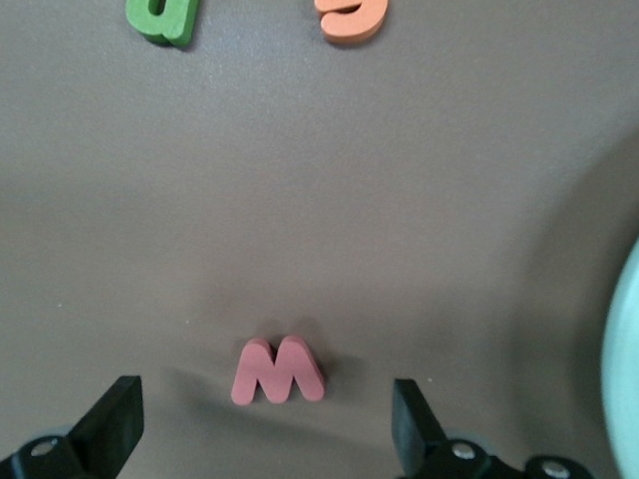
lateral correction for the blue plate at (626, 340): right by 11.1 centimetres
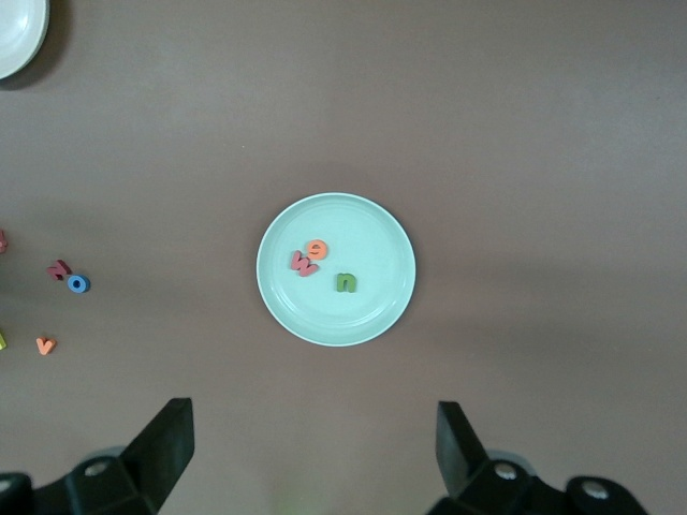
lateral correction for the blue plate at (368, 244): right by 4.3 centimetres
